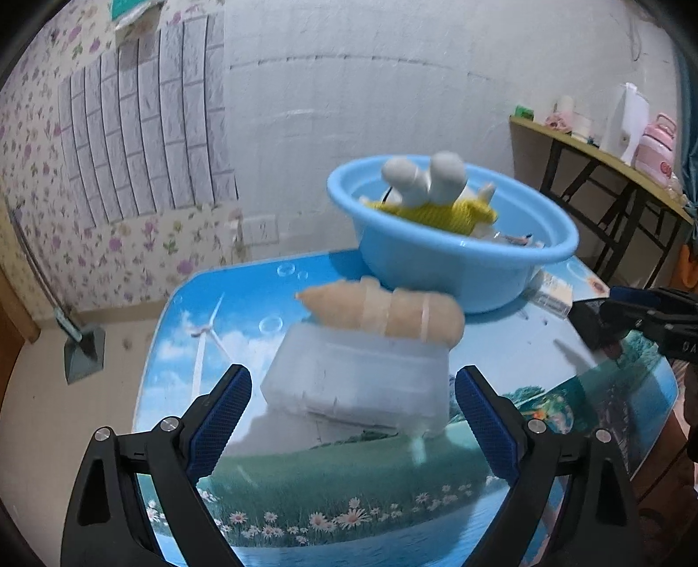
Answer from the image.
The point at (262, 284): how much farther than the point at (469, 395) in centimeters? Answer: 17.7
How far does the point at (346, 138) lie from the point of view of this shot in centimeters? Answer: 68.3
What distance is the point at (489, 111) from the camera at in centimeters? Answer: 66.1
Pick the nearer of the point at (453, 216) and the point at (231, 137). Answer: point at (453, 216)
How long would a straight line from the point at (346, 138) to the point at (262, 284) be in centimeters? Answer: 58.6
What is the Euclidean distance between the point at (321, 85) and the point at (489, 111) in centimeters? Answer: 53.1
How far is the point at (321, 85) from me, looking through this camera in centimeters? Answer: 57.1
